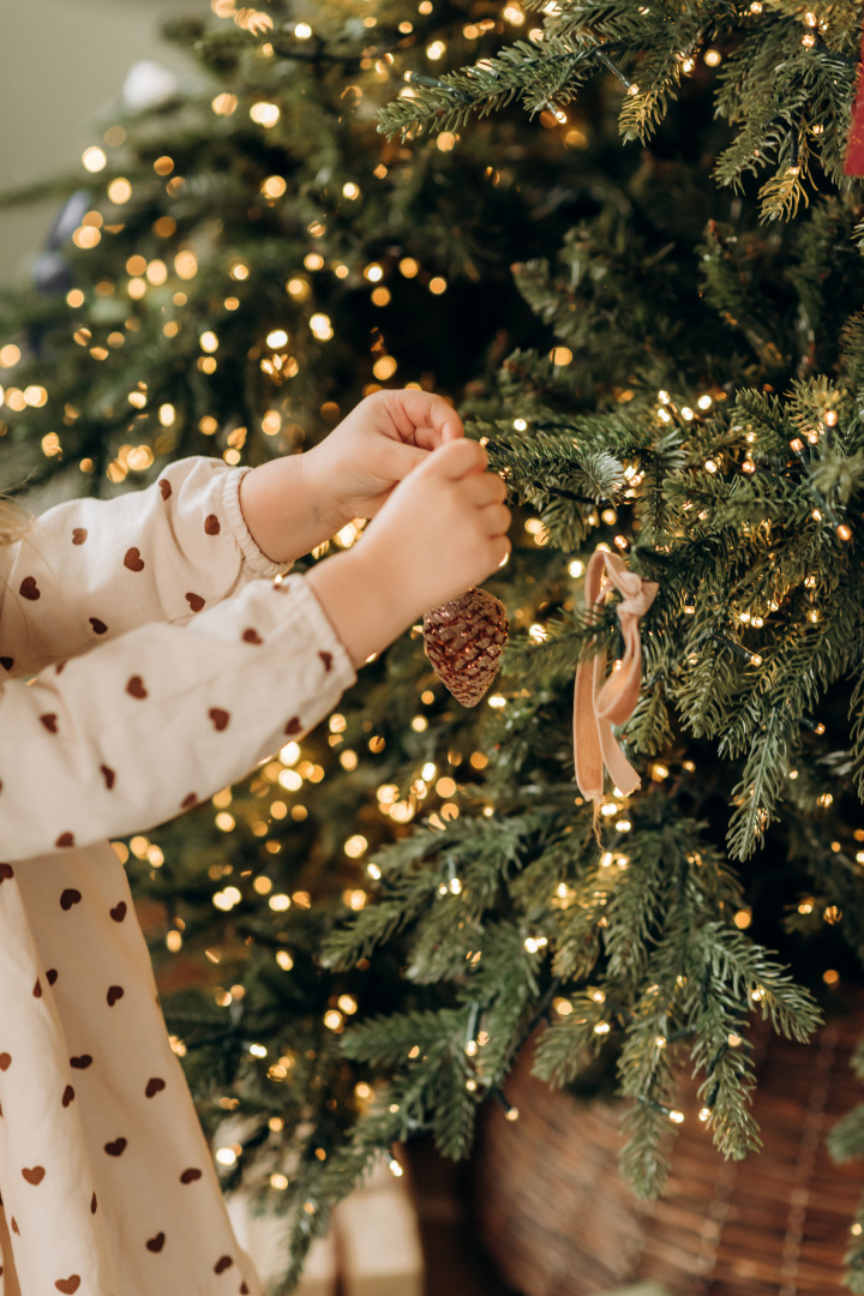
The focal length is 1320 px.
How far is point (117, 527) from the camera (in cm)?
61.9
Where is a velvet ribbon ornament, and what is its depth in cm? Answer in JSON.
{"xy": [612, 690], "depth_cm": 51.9}
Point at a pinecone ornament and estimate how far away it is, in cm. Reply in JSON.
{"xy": [467, 643], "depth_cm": 57.1}
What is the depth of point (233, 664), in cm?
49.4
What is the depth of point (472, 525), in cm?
51.7
